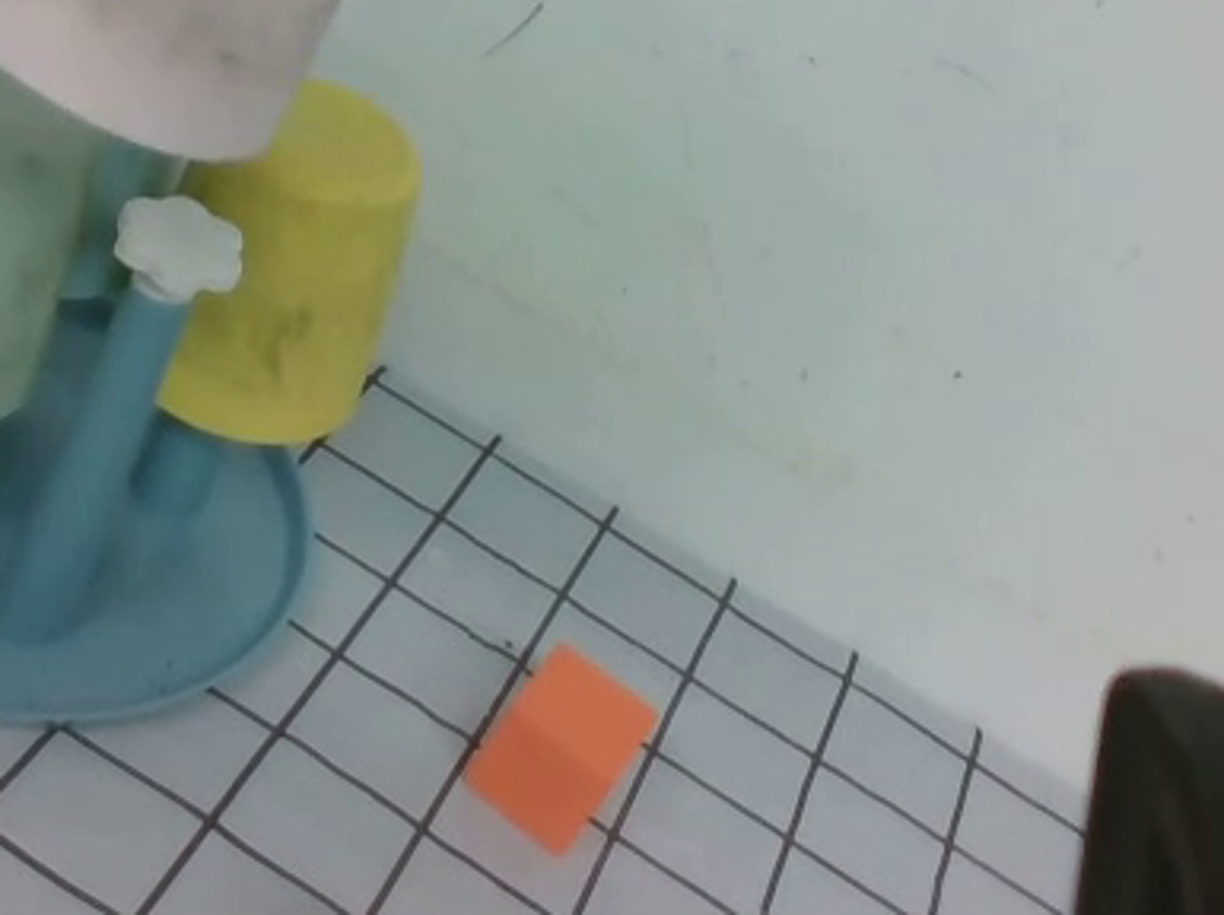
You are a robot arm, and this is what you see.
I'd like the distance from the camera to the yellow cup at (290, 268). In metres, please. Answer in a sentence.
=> The camera sees the yellow cup at (290, 268) at a depth of 0.444 metres.
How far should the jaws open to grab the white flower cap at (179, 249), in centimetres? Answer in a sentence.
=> The white flower cap at (179, 249) is approximately 2.6 centimetres in width.
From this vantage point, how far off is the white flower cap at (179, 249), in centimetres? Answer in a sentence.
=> The white flower cap at (179, 249) has a depth from the camera of 39.4 centimetres.
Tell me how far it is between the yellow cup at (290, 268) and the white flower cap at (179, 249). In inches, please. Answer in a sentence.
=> From the yellow cup at (290, 268) to the white flower cap at (179, 249) it is 2.1 inches.
